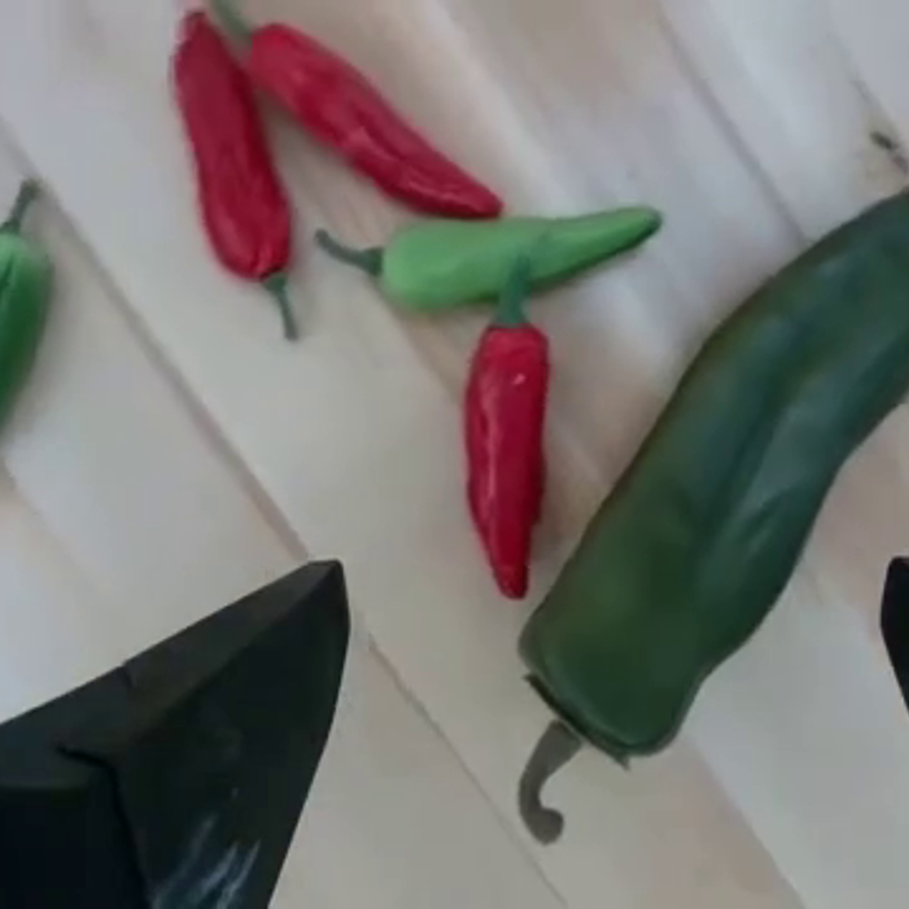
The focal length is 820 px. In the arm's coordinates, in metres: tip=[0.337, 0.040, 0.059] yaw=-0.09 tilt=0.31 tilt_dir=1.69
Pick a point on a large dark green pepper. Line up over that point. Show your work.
Large dark green pepper: at (819, 354)
Going straight down, the gripper lands at: (618, 553)
Error right in the picture ~ 0.035 m
Error up in the picture ~ 0.035 m
Picture right, in the arm's axes = (cos(yaw), sin(yaw)) = (cos(-0.09), sin(-0.09)) = (0.996, -0.090)
Picture up, in the arm's axes = (-sin(yaw), cos(yaw)) = (0.090, 0.996)
Move = error right * picture right + error up * picture up = 0.035 * (0.996, -0.090) + 0.035 * (0.090, 0.996) = (0.038, 0.032) m
Goal = tip + move = (0.337, 0.040) + (0.038, 0.032) = (0.375, 0.072) m
Length of the move = sqrt(0.038**2 + 0.032**2) = 0.050 m
Lined up before the move (within 0.02 m)? 0.050 >= 0.02, so no
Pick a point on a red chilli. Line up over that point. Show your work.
Red chilli: at (241, 188)
Going straight down, the gripper lands at: (618, 553)
Error right in the picture ~ -0.073 m
Error up in the picture ~ 0.068 m
Picture right, in the arm's axes = (cos(yaw), sin(yaw)) = (cos(-0.09), sin(-0.09)) = (0.996, -0.090)
Picture up, in the arm's axes = (-sin(yaw), cos(yaw)) = (0.090, 0.996)
Move = error right * picture right + error up * picture up = -0.073 * (0.996, -0.090) + 0.068 * (0.090, 0.996) = (-0.067, 0.074) m
Goal = tip + move = (0.337, 0.040) + (-0.067, 0.074) = (0.270, 0.114) m
Length of the move = sqrt((-0.067)**2 + 0.074**2) = 0.100 m
Lined up before the move (within 0.02 m)? 0.100 >= 0.02, so no
